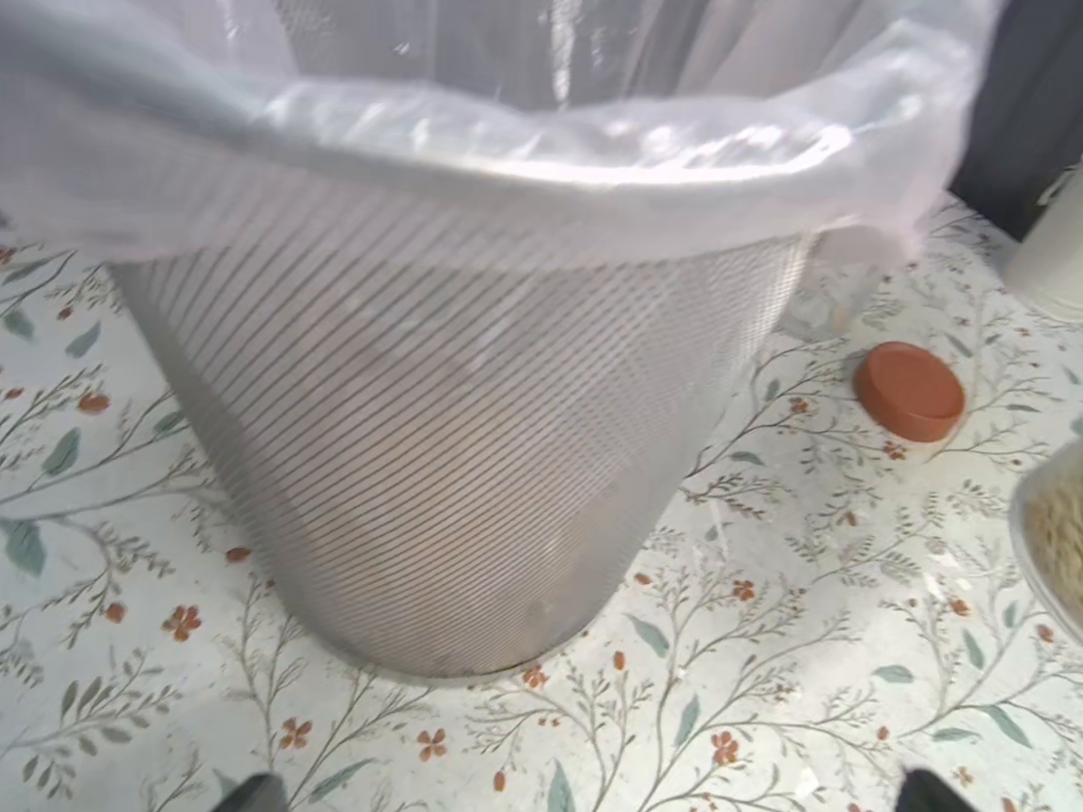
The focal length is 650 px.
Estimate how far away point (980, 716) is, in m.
0.372
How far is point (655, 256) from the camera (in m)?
0.119
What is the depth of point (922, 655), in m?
0.389
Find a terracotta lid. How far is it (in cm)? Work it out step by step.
Pixel: (907, 385)
Edge pixels: (862, 363), (957, 420)
Size in the image = sqrt((957 - 862)**2 + (420 - 363)**2) = 111 px
Actual size ~ 7.9 cm
Distance = focal length * actual size / size in the image = 650 * 7.9 / 111 = 46.3 cm
